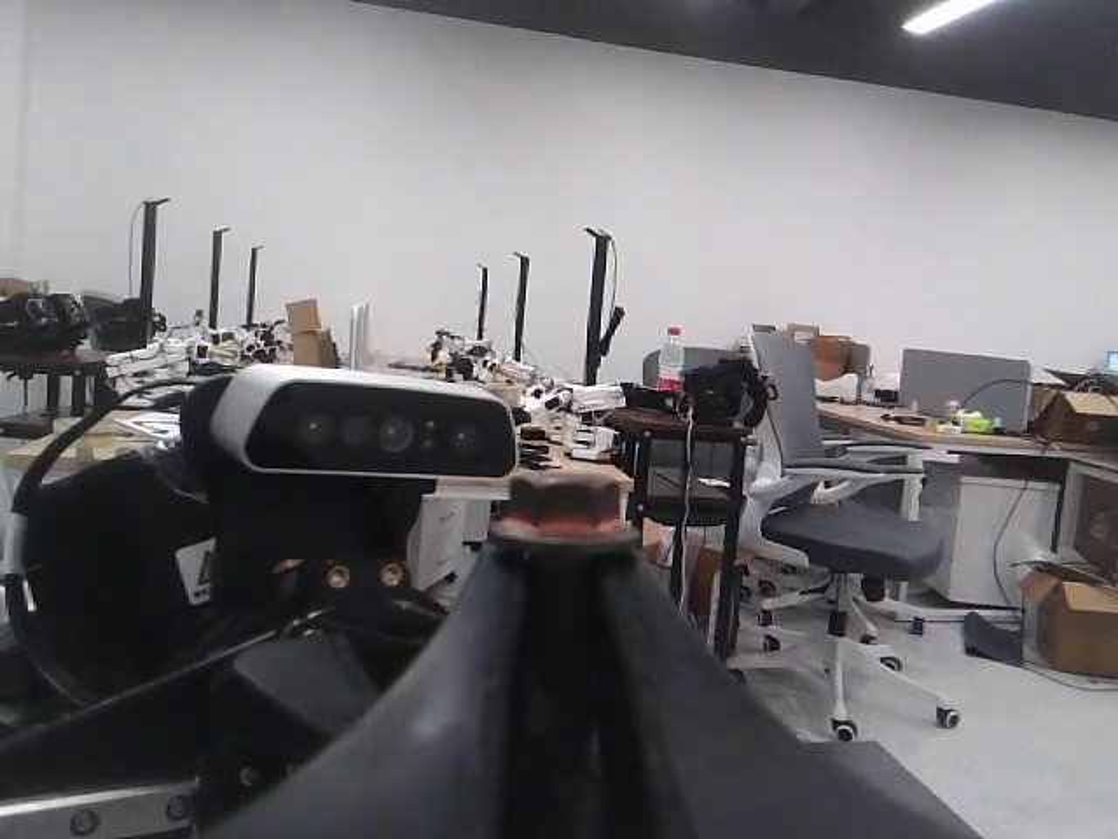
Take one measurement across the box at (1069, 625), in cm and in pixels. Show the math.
Real span ≈ 30.9 cm
Opposite edges: (1069, 582), (1069, 672)
Span in pixels = 672 − 582 = 90 px
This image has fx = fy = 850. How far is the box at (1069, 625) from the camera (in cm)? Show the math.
Distance = focal length × real span ÷ span in pixels = 850 × 30.9 ÷ 90 = 291.8 cm
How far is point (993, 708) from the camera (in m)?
2.715
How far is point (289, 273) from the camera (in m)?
4.646
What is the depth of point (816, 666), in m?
2.865
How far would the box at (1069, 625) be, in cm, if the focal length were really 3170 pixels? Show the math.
Distance = focal length × real span ÷ span in pixels = 3170 × 30.9 ÷ 90 = 1088.4 cm
